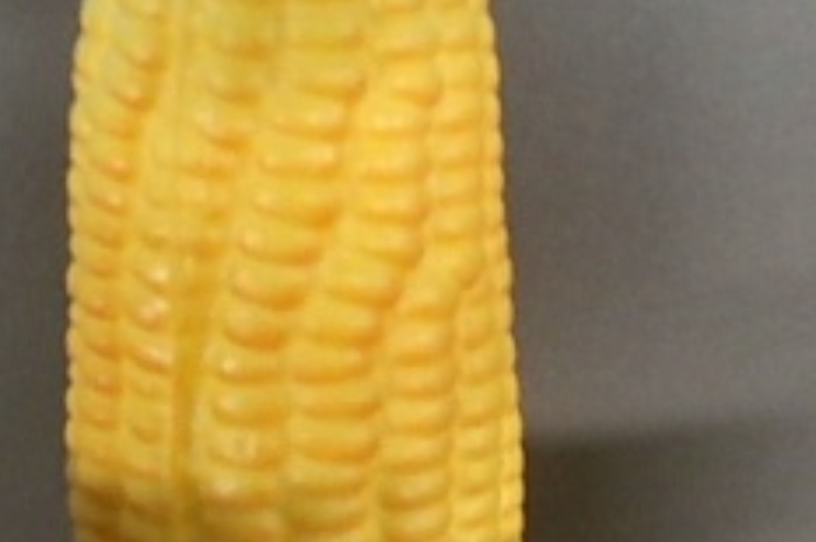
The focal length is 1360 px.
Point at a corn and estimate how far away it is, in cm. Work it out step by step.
Location: (295, 452)
Edges: (71, 225), (502, 225)
Apparent size = 502 - 71 = 431 px
Physical size ~ 4.1 cm
Depth = focal length * physical size / apparent size = 1360 * 4.1 / 431 = 12.9 cm
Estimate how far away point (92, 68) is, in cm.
12.7
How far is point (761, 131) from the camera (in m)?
0.160
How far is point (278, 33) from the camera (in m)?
0.117
